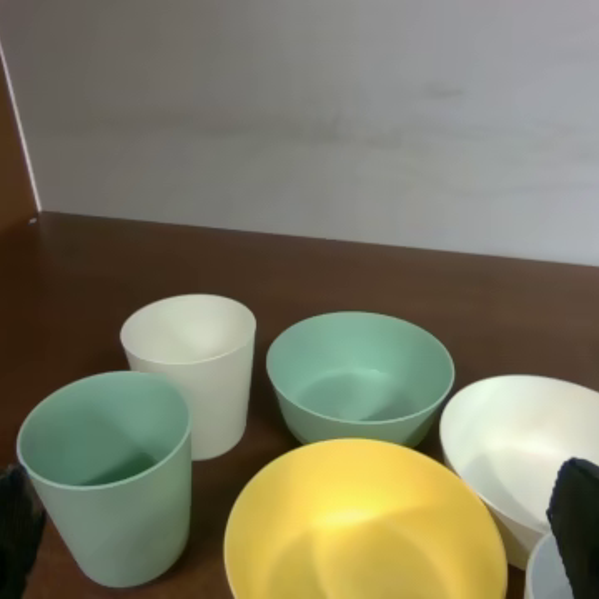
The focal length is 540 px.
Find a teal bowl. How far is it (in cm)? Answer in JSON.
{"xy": [360, 366], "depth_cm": 40.9}
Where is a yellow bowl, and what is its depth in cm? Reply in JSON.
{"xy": [356, 524], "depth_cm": 28.7}
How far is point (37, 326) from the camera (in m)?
0.477
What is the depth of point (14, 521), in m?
0.087
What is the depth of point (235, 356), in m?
0.303
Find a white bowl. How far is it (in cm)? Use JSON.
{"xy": [523, 423], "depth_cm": 34.1}
